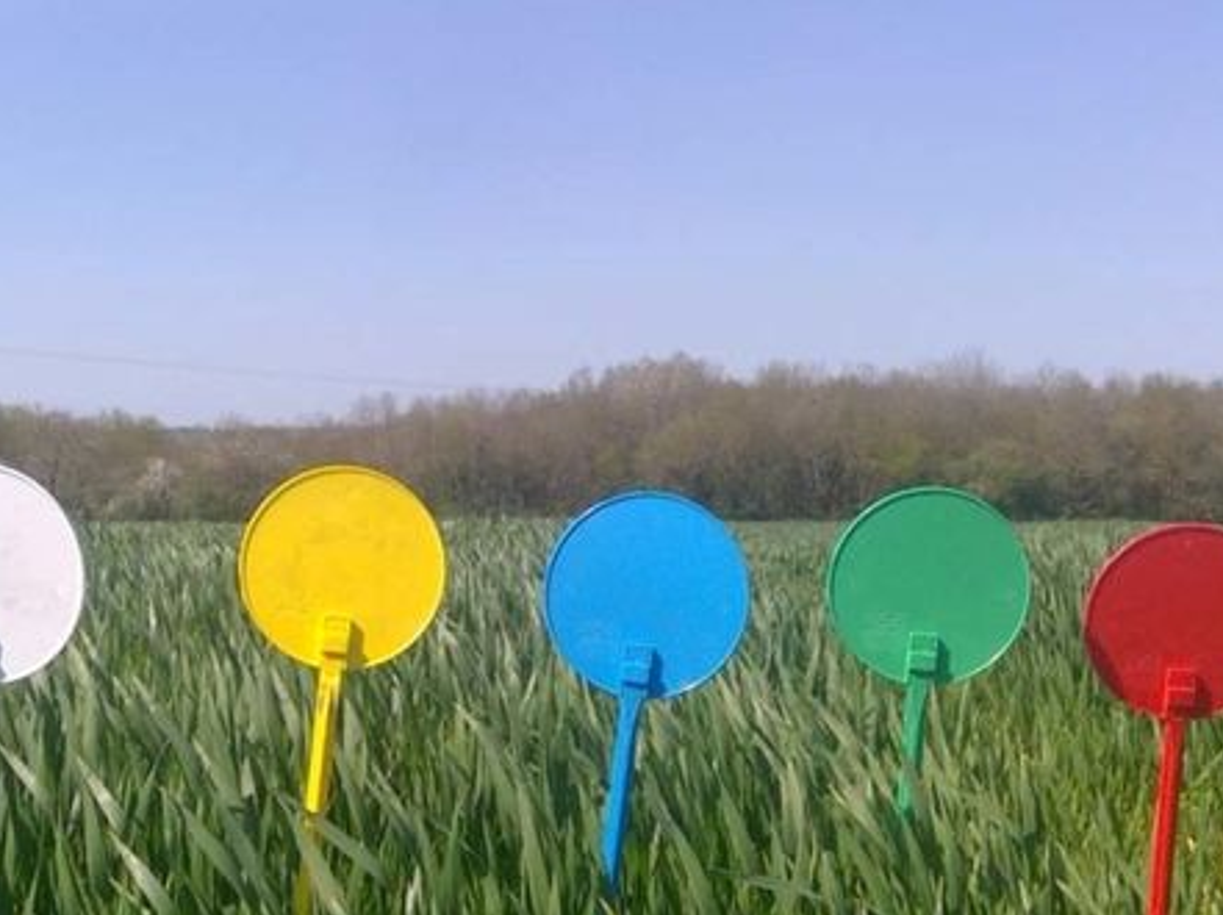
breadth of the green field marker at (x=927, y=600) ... 0.13 metres
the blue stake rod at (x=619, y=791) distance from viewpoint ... 1.71 metres
